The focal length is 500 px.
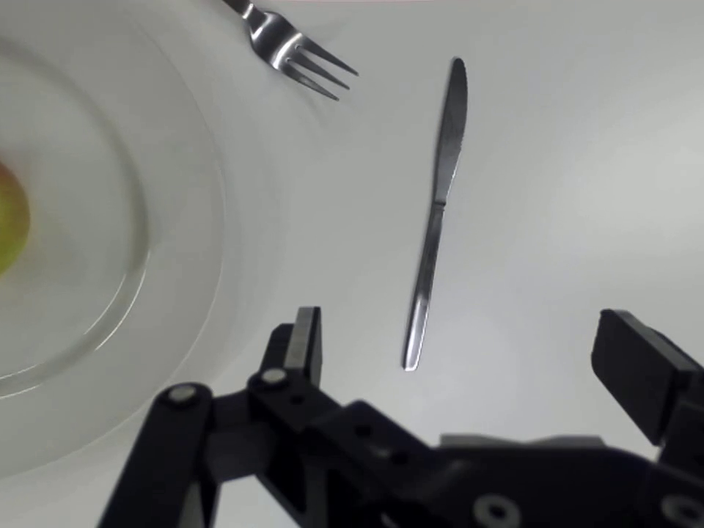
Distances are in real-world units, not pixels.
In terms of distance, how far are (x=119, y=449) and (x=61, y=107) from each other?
19.0cm

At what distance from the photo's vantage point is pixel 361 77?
29.9cm

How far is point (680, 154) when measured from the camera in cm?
39.7

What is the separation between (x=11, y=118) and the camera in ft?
0.775

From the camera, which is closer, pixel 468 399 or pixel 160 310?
pixel 160 310

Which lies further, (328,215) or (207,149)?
(328,215)

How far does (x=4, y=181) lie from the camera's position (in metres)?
0.204

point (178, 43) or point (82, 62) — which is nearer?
point (82, 62)

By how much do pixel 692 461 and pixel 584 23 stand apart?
344 millimetres

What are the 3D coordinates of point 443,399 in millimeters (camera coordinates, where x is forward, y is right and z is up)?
(367, 67, -99)

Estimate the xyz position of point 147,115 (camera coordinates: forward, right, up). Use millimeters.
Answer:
(245, -100, 72)

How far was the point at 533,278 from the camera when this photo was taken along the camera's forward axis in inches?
14.70

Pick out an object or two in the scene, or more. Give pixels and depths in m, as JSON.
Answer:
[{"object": "fork", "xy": [284, 48], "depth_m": 0.276}, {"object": "silver knife", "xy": [438, 205], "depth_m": 0.335}]

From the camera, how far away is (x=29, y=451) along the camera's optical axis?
9.98 inches

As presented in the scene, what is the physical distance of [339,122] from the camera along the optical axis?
0.987 feet

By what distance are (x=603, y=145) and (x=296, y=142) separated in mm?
233

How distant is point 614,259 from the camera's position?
1.301 ft

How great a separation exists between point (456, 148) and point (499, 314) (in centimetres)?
12.7
